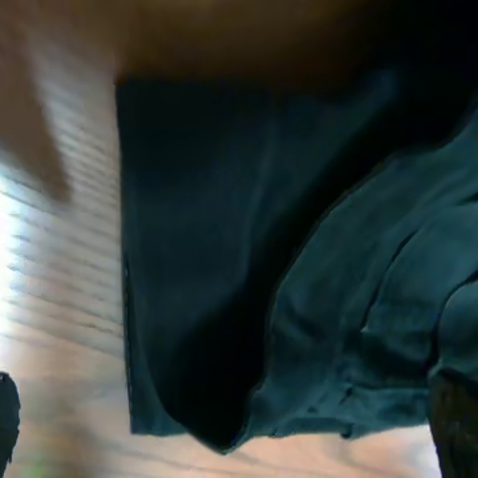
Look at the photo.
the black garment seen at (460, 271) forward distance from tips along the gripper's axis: 84 mm
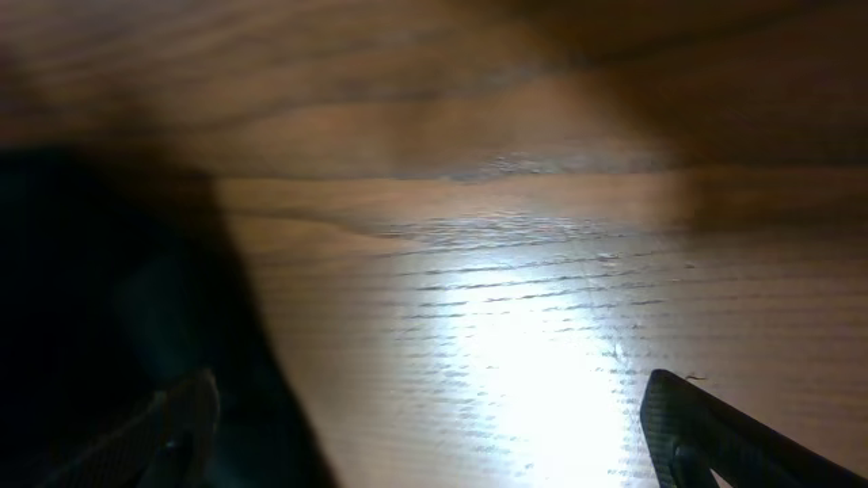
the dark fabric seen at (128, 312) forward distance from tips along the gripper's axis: 73 mm
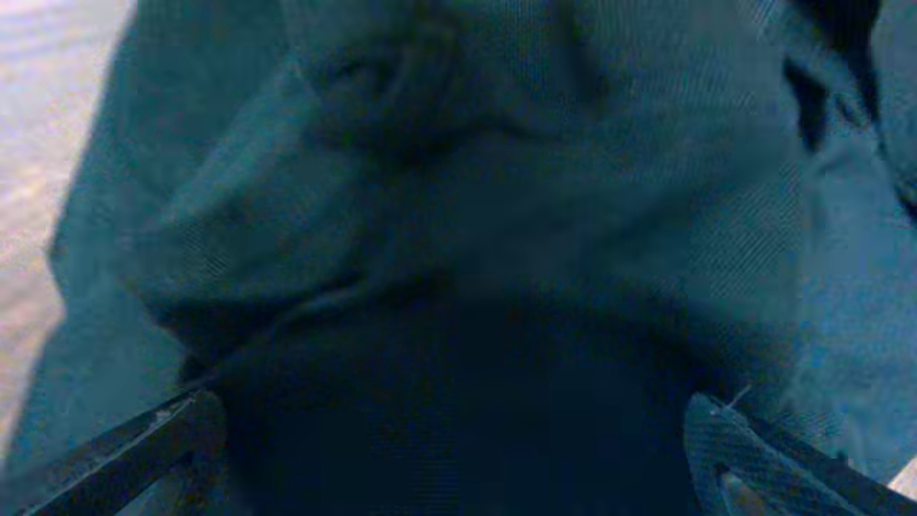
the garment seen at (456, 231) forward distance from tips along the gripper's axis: 27 mm
